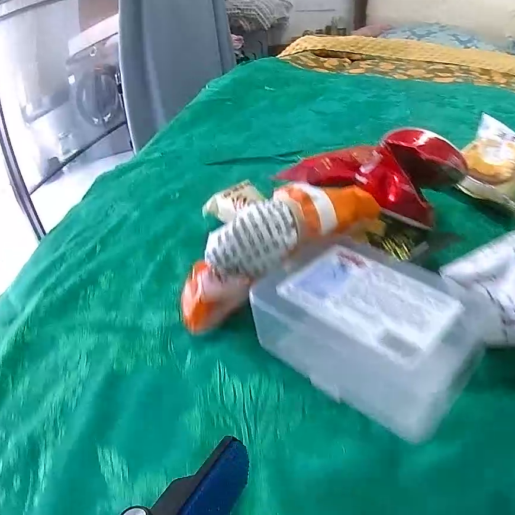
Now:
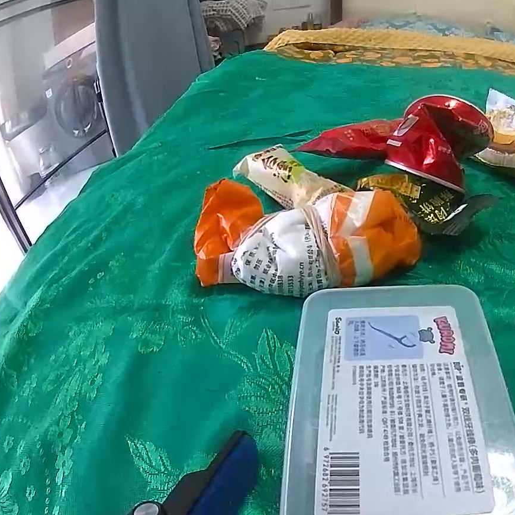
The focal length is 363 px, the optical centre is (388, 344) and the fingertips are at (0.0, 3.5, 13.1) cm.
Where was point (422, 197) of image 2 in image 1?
[386, 234]
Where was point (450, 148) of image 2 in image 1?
[414, 186]
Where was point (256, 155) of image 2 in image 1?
[226, 193]
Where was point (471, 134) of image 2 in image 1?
[441, 169]
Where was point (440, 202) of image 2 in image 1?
[402, 239]
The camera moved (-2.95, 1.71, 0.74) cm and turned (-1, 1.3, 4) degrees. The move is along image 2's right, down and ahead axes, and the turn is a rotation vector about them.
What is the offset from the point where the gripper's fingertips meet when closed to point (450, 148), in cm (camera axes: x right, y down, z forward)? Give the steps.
Same point in image 1: (414, 186)
Lens distortion: too large to triangulate
Depth ≈ 17.6 cm
Right of the camera ≈ 3.4 cm
Down from the camera ≈ -10.7 cm
From the fingertips = (right, down, depth) − fingertips = (3.4, -10.7, 17.6) − (0.0, 3.5, 13.1) = (3.4, -14.2, 4.5) cm
Is that point where the fingertips would close? no
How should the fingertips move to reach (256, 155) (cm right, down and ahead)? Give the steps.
Same point in image 1: (226, 193)
Lens distortion: too large to triangulate
Depth ≈ 20.1 cm
Right of the camera ≈ -8.6 cm
Down from the camera ≈ -12.2 cm
From the fingertips = (right, down, depth) − fingertips = (-8.6, -12.2, 20.1) − (0.0, 3.5, 13.1) = (-8.6, -15.7, 7.0) cm
Is that point where the fingertips would close? no
